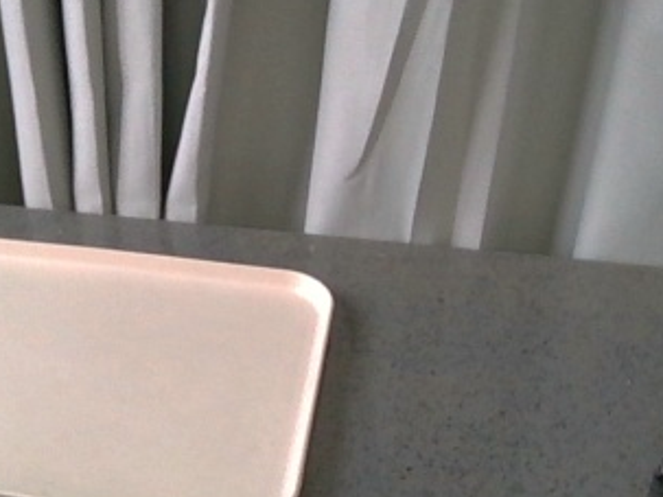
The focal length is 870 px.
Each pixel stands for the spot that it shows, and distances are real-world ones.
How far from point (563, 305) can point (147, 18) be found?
1.079 feet

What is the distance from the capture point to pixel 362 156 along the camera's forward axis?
23.54 inches

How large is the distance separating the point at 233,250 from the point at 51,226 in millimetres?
141

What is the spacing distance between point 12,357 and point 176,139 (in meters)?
0.211

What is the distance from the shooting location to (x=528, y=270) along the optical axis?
62.5 cm

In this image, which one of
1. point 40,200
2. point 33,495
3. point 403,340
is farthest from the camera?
point 40,200

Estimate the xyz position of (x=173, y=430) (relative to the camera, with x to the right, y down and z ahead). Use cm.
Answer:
(-8.4, 9.6, 45.3)

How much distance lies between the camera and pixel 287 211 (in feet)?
2.163

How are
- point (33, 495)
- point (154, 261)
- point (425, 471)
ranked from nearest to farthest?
point (33, 495) < point (425, 471) < point (154, 261)

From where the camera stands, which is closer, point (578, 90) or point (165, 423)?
point (165, 423)

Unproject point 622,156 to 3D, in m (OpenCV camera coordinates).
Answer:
(0.186, -0.059, 0.594)

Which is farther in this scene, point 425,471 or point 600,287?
point 600,287

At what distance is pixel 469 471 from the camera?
1.462 feet

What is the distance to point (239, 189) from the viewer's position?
65.1cm

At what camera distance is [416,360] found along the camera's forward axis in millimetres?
525

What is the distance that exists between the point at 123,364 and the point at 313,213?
0.658 ft

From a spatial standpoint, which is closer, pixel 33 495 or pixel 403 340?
pixel 33 495

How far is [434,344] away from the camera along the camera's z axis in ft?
1.772

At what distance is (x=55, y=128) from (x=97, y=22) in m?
0.092

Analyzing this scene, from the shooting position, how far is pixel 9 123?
651 millimetres

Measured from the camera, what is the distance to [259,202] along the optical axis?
0.658 metres

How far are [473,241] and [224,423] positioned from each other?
0.844 feet

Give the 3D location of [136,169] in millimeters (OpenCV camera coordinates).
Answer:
(-144, -58, 632)
